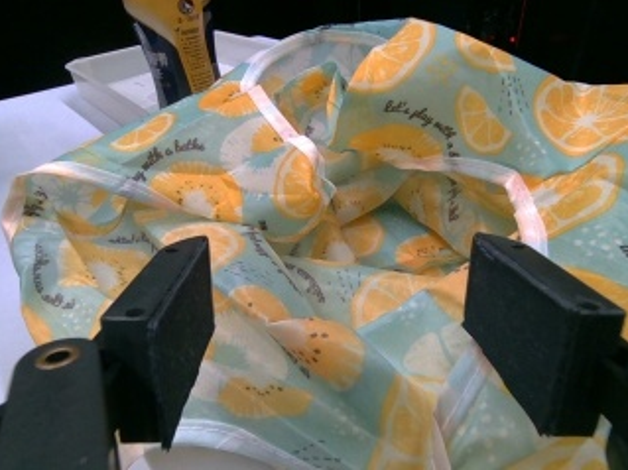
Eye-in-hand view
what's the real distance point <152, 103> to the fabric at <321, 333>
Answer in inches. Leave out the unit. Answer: 17.0
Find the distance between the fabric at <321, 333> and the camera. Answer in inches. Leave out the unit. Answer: 4.8
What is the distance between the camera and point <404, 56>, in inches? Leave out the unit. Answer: 7.0
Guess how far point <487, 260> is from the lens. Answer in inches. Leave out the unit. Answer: 3.4
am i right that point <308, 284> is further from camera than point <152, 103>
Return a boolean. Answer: False
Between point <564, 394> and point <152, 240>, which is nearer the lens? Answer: point <564, 394>
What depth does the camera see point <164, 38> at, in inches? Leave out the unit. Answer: 11.6
